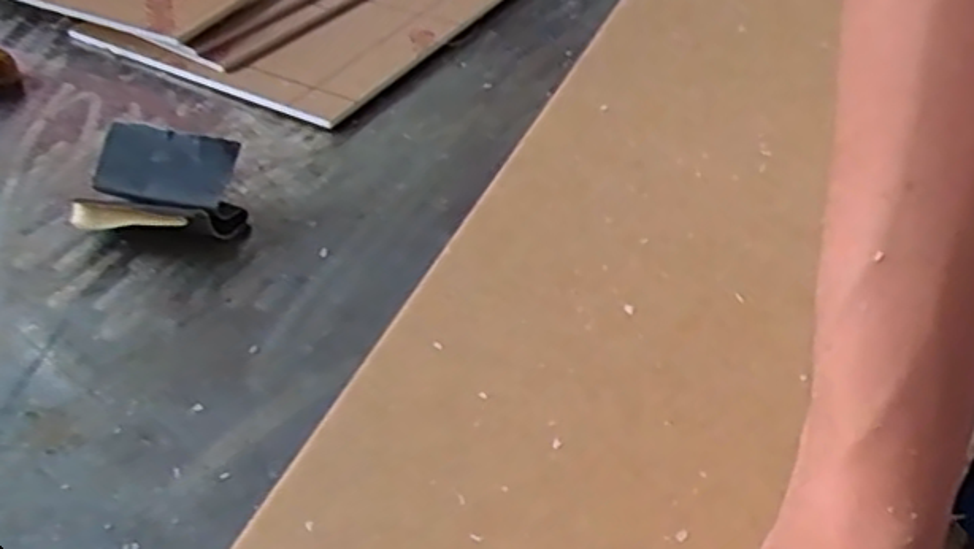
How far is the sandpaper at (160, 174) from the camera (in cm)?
41.4
